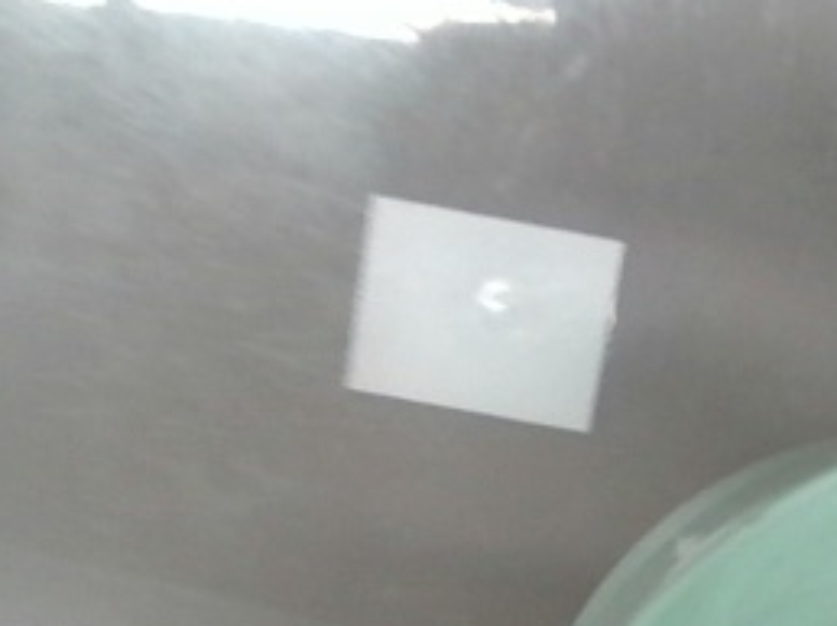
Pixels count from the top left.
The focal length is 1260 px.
What gripper opening do I need for the white square label at (481, 313)?
46 mm
Distance of the white square label at (481, 313) from the lens?
229 mm
